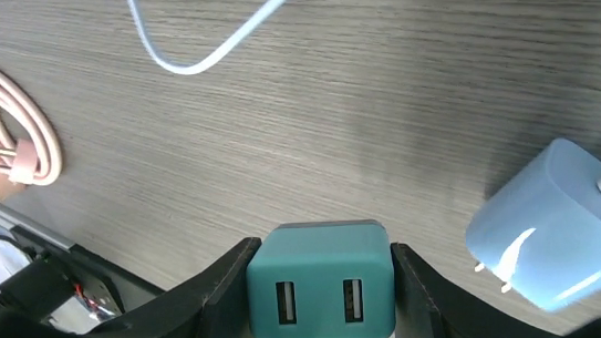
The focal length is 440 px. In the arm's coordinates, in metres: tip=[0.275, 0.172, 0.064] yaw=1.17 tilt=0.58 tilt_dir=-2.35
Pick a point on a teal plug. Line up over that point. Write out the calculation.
Teal plug: at (319, 276)
Going straight down, the gripper lands at: (391, 170)
Offset right in the picture: about 0.016 m, ignoring height (the point only appears left of the landing spot because of the viewpoint)
Offset up in the picture: about 0.020 m, ignoring height (the point only appears below the landing spot because of the viewpoint)
Picture right, in the arm's axes = (cos(yaw), sin(yaw)) = (cos(1.17), sin(1.17)) = (0.390, 0.921)
Picture up, in the arm's axes = (-sin(yaw), cos(yaw)) = (-0.921, 0.390)
Move = offset right * picture right + offset up * picture up = 0.016 * (0.390, 0.921) + 0.020 * (-0.921, 0.390) = (-0.012, 0.023) m
Goal = tip + move = (0.275, 0.172) + (-0.012, 0.023) = (0.263, 0.195) m
Length of the move = sqrt((-0.012)^2 + 0.023^2) = 0.026 m
Already lined up (within 0.02 m)? 0.026 >= 0.02, so no
